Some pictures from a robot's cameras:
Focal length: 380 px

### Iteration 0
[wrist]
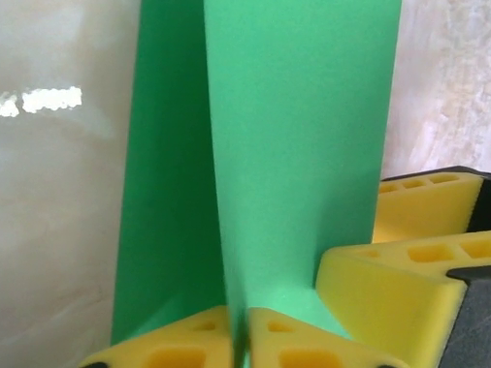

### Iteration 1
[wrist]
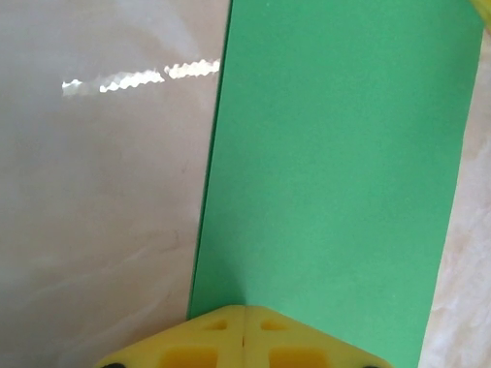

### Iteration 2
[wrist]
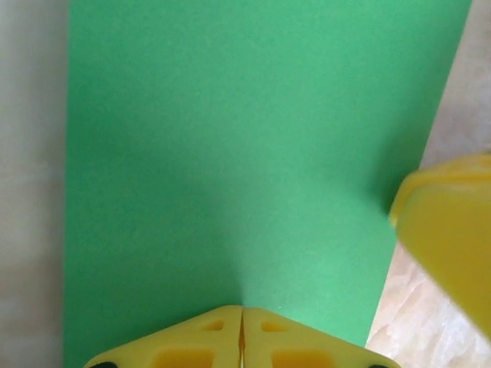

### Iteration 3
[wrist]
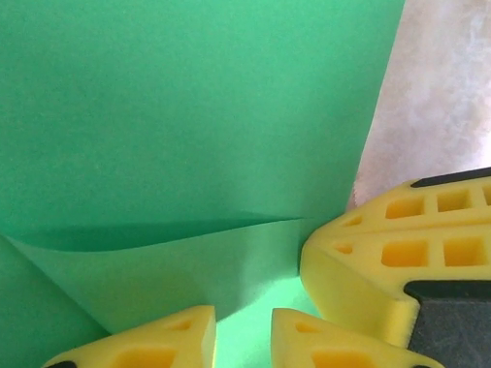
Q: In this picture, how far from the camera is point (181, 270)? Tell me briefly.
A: Point (181, 270) lies at roughly 8.2 cm from the camera.
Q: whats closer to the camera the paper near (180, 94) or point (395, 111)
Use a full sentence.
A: Of the paper near (180, 94) and point (395, 111), the camera is closer to the paper near (180, 94).
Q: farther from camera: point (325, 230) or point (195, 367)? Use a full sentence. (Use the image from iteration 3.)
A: Of point (325, 230) and point (195, 367), the one with the larger depth is point (325, 230).
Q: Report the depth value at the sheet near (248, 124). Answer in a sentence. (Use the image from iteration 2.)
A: The distance from the camera to the sheet near (248, 124) comes out to 8.3 cm.
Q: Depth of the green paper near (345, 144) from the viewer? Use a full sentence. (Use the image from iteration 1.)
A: Seen from the camera, the green paper near (345, 144) lies at a depth of 9.8 cm.
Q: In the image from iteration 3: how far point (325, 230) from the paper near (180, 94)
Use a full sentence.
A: Going straight from point (325, 230) to the paper near (180, 94) covers 5.7 cm.
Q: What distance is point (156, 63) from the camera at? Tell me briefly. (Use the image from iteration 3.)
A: From the lens, point (156, 63) is about 6.9 cm away.
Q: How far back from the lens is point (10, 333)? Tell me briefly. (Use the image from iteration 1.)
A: Point (10, 333) is at a depth of 6.3 cm.
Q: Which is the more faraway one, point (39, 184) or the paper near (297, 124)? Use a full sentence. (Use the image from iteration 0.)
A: Of point (39, 184) and the paper near (297, 124), the one farther from the camera is the paper near (297, 124).
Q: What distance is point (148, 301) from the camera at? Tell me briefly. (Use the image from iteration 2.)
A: The z-distance from the camera to point (148, 301) is 8.0 cm.
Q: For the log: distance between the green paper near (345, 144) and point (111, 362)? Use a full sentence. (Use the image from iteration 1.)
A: In the real scene, the green paper near (345, 144) and point (111, 362) are separated by 7.1 cm, point to point.
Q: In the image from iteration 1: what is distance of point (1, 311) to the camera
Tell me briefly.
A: Along the camera's viewing axis, point (1, 311) is 6.1 cm out.
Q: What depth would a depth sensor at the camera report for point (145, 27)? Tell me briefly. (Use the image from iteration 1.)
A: The camera depth at point (145, 27) is 6.3 cm.
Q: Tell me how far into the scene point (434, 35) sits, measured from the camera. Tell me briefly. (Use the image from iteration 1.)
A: The range from the camera to point (434, 35) is 10.8 cm.
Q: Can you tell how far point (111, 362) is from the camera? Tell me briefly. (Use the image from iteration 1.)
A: In camera coordinates, point (111, 362) has a depth of 6.3 cm.
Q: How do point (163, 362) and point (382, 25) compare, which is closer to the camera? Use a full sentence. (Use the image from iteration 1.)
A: Between point (163, 362) and point (382, 25), the one more in the foreground is point (163, 362).
